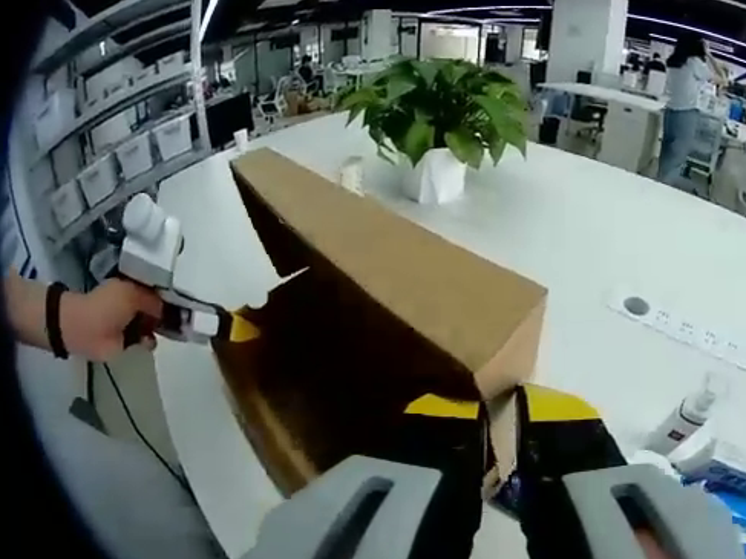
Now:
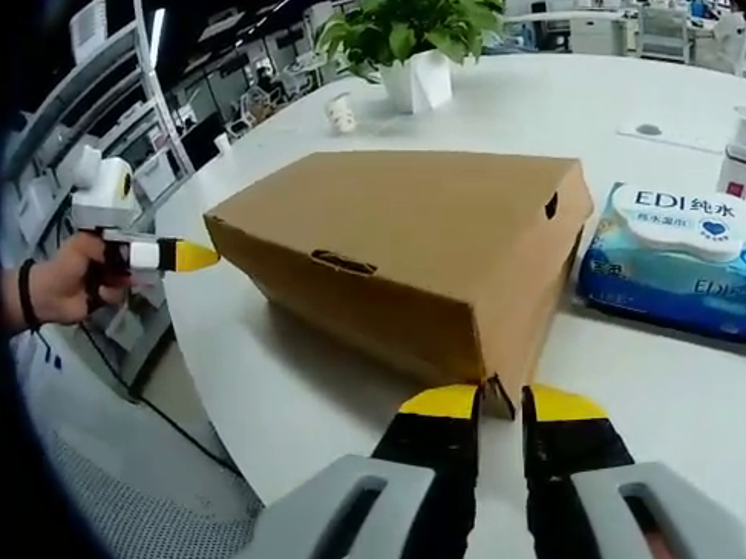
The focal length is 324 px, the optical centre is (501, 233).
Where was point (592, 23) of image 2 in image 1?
[629, 110]
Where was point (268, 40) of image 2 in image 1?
[324, 28]
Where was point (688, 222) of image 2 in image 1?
hidden
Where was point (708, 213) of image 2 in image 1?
hidden
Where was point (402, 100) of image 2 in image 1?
[410, 188]
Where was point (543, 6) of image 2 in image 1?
[588, 77]
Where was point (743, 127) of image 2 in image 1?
[705, 394]
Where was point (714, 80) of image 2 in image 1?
[725, 229]
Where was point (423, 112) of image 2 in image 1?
[429, 205]
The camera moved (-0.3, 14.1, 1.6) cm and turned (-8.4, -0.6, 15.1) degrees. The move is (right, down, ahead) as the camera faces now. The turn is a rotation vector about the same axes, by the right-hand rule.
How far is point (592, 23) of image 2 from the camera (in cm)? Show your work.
In image 1: (629, 110)
Lens distortion: too large to triangulate
Depth by eye ≈ 248.6 cm
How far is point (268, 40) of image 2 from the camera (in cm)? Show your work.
In image 1: (324, 28)
Lens distortion: too large to triangulate
Depth by eye ≈ 387.9 cm
